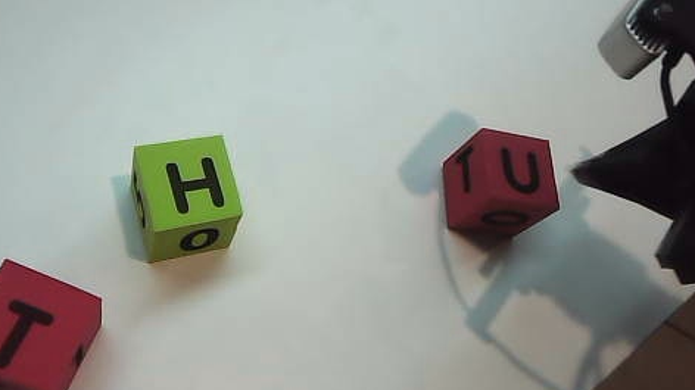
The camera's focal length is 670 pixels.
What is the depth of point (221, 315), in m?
0.388
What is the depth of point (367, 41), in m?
0.506
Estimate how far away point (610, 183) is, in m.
0.387
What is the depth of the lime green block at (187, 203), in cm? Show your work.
True span ≈ 6.7 cm
Edge pixels: (175, 141), (197, 253)
Span in the image = √((197 − 175)² + (253 − 141)²) = 114 px
Depth = focal length × true span ÷ span in the image = 670 × 6.7 ÷ 114 = 39.4 cm
